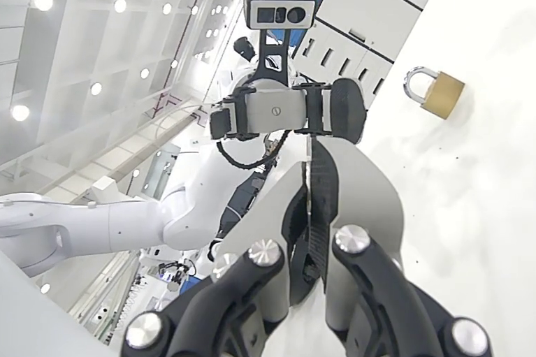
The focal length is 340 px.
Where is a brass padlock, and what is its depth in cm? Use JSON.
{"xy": [444, 91], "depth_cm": 36.3}
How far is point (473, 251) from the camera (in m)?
0.248
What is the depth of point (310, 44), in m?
2.119
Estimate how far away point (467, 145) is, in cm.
31.3
